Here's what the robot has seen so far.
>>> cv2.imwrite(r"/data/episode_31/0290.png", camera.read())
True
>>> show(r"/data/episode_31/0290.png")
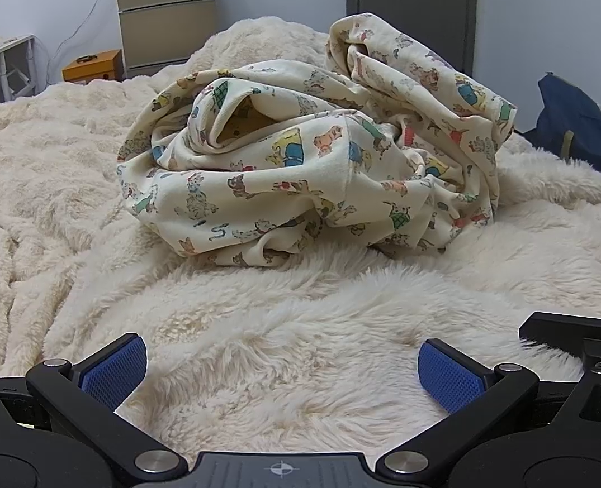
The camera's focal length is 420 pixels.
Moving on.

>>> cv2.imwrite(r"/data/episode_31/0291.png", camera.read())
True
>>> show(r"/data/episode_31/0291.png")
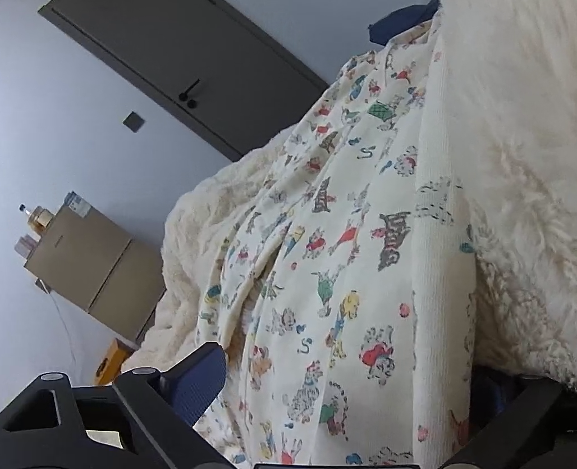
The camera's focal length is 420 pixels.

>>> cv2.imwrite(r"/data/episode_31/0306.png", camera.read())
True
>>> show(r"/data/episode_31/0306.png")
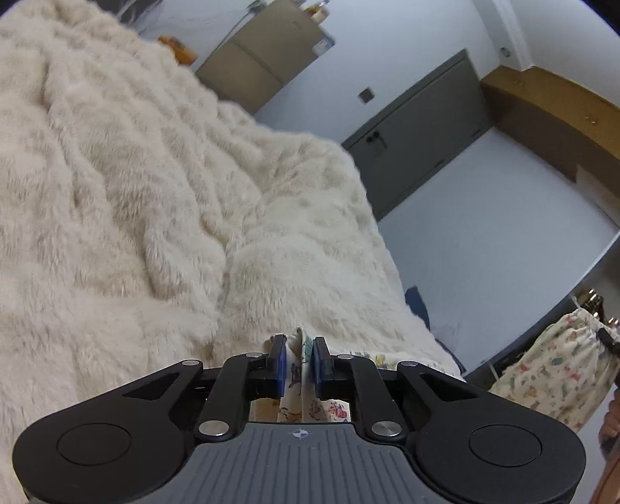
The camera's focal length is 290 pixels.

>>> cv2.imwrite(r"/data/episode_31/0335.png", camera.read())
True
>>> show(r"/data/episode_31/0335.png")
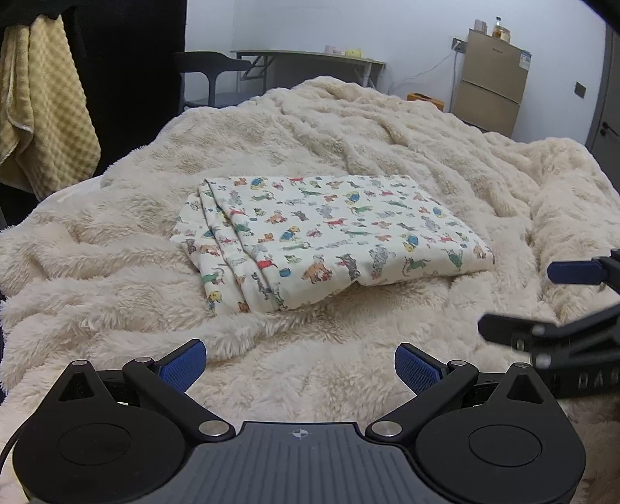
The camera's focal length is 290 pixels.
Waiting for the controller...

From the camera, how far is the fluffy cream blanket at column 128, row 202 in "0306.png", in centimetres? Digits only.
25.2

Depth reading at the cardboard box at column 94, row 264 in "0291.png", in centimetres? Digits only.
162.8

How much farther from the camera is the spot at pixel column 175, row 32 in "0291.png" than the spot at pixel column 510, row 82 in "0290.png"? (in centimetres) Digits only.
29.6

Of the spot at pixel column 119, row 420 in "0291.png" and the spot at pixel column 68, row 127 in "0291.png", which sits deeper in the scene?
spot at pixel column 68, row 127 in "0291.png"

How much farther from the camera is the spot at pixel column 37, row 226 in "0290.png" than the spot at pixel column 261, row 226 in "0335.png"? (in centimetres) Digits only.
18.1

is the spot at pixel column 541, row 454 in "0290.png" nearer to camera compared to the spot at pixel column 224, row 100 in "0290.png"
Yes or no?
Yes.

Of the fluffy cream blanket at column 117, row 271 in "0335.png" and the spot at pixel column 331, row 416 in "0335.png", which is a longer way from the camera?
fluffy cream blanket at column 117, row 271 in "0335.png"

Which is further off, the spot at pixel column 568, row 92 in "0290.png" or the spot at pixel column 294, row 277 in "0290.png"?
spot at pixel column 568, row 92 in "0290.png"

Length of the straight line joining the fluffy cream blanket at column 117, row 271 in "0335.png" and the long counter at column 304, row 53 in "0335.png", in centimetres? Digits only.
183.2

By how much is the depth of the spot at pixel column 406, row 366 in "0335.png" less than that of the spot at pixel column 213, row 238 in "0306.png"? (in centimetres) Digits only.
20.8

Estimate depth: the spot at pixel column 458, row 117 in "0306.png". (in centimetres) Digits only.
194.0

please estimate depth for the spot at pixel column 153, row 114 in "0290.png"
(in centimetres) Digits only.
28.5

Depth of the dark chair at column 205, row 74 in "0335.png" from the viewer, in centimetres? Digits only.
109.8

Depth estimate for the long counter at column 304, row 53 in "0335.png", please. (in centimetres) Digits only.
142.0

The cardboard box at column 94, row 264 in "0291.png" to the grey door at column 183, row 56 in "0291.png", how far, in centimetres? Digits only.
128.5

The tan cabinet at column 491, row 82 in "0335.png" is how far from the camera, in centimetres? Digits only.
108.1

